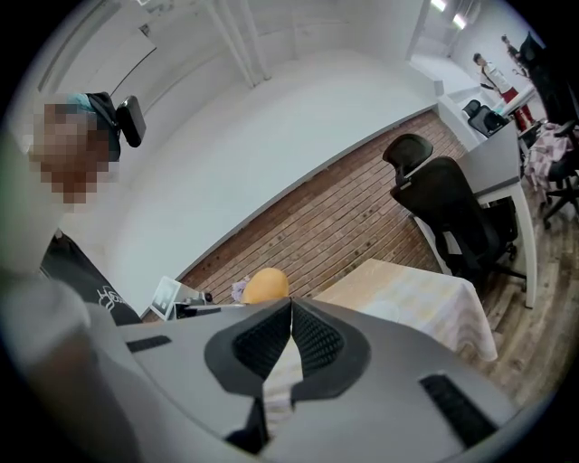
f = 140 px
What distance separates the spot at pixel [197, 226] from the camera? Report lengths in centimeters.
Answer:
99.9 cm
What is the distance between the camera and the spot at pixel [224, 137]? Report lengths in centimeters.
Answer:
105.7 cm
Which is farther away in this picture, the spot at pixel [302, 165] or the spot at pixel [190, 128]?
Answer:
the spot at pixel [190, 128]
Say whether the spot at pixel [355, 243] is located less than 47 cm from the camera that shot this.
Answer:
no
What's the depth of the spot at pixel [223, 194] in this frame? Report lengths in centimeters.
Answer:
98.9 cm
What's the straight distance from the spot at pixel [190, 128] over to the spot at pixel [175, 246]? Report lengths in centimeters.
Answer:
136.6 cm
Judging from the image, how far is the spot at pixel [223, 194] from the spot at pixel [302, 165]? Report lengths in centimeters.
Answer:
64.7 cm
